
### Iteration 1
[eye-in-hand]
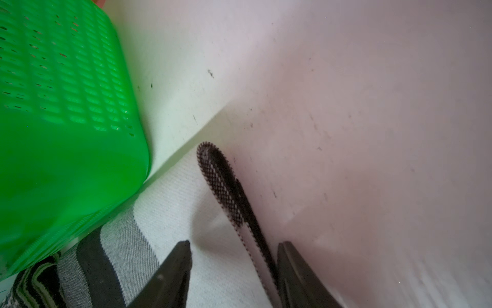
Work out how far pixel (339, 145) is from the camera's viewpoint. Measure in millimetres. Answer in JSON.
{"result_mm": 84}


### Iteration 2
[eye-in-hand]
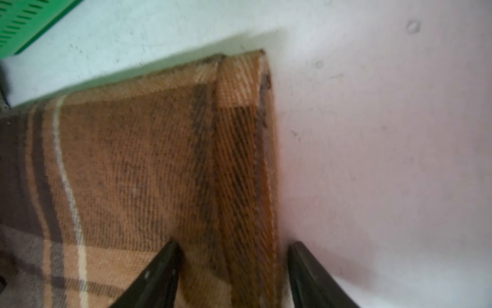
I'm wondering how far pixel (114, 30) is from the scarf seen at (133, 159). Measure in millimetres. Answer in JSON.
{"result_mm": 87}

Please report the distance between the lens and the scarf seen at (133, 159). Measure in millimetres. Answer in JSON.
{"result_mm": 89}

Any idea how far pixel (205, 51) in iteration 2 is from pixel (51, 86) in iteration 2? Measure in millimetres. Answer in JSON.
{"result_mm": 142}

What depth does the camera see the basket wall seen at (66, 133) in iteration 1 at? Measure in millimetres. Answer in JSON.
{"result_mm": 101}


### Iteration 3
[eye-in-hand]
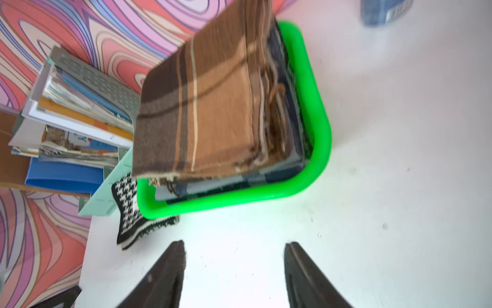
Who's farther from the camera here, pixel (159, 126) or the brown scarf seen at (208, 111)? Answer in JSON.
{"result": "pixel (159, 126)"}

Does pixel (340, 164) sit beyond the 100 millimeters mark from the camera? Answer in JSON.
{"result": true}

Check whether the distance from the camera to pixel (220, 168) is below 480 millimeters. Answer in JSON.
{"result": true}

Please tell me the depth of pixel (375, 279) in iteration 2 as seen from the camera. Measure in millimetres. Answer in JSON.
{"result_mm": 87}

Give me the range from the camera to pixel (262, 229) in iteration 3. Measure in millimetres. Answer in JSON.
{"result_mm": 298}

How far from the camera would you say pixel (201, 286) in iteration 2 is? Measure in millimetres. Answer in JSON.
{"result_mm": 82}

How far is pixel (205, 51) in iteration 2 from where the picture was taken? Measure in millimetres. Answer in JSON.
{"result_mm": 96}

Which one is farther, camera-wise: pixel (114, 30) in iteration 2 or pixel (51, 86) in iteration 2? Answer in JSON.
{"result": "pixel (51, 86) in iteration 2"}

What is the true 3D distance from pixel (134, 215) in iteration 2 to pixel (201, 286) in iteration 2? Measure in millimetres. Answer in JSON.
{"result_mm": 48}

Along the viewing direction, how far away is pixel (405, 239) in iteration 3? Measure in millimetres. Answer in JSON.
{"result_mm": 205}

